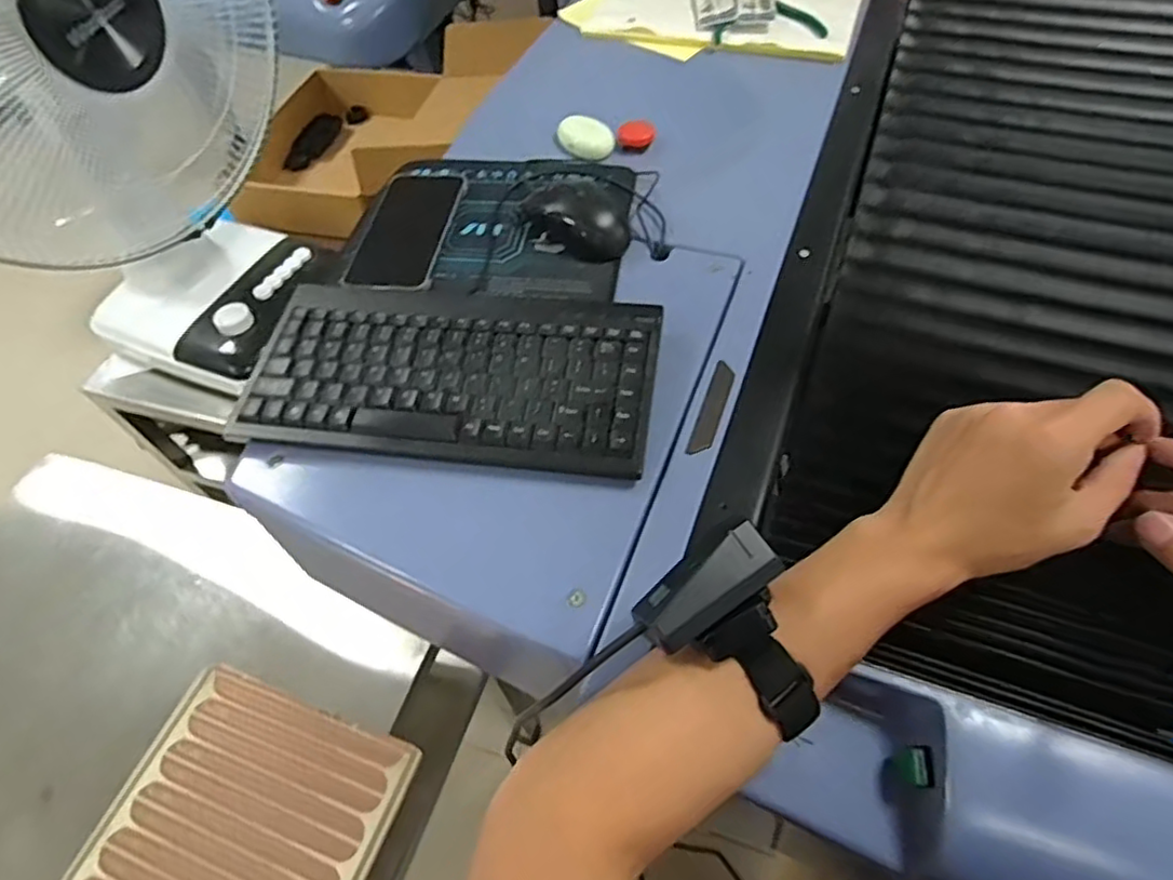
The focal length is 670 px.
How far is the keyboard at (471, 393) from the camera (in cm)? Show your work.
Edges: (259, 359), (652, 396)
Physical span ≈ 29.1 cm
Apparent span = √((652 − 259)² + (396 − 359)²) = 395 px
Depth = focal length × physical span ÷ apparent span = 670 × 29.1 ÷ 395 = 49.4 cm
